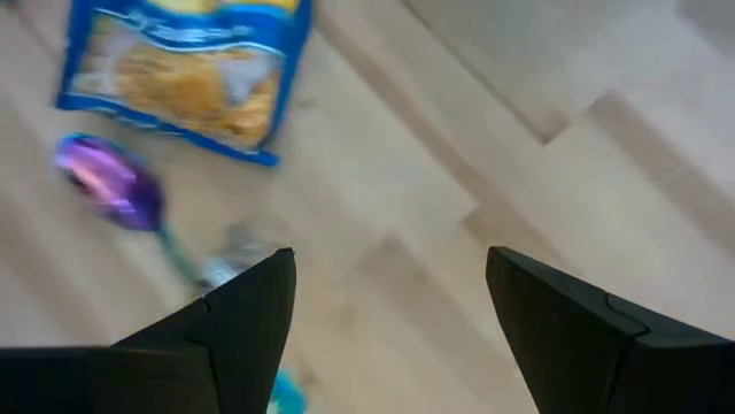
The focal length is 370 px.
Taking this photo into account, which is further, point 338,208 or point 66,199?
point 66,199

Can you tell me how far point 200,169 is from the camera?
0.225m

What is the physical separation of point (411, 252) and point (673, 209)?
12.9 cm

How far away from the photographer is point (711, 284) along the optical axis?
0.583ft

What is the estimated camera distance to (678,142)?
18.0cm

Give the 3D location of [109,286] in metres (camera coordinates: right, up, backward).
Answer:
(-0.163, -0.052, -0.235)

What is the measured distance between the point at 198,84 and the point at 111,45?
0.209 ft

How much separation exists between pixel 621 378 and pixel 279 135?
0.193m

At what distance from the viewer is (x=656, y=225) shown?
18.2 cm

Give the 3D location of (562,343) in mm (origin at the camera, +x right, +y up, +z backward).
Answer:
(39, -28, -75)

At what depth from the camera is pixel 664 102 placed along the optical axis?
18.2cm

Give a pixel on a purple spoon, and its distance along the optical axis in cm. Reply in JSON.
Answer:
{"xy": [116, 190], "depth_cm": 21.0}

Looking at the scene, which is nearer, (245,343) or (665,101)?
(245,343)

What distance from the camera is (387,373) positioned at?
20.5cm

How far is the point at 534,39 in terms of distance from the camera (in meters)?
0.192

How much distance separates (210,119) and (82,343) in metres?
0.173

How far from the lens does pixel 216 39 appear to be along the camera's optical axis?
0.609 ft

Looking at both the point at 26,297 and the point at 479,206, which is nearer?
the point at 479,206
